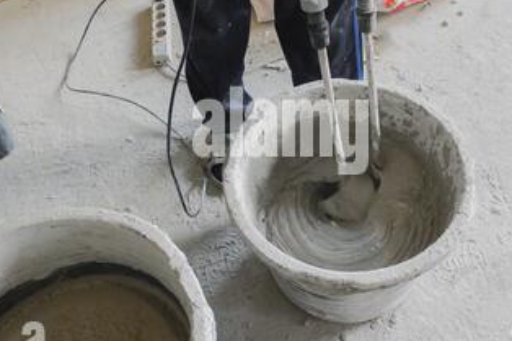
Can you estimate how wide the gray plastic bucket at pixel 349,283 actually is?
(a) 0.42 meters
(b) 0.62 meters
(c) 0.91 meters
(a)

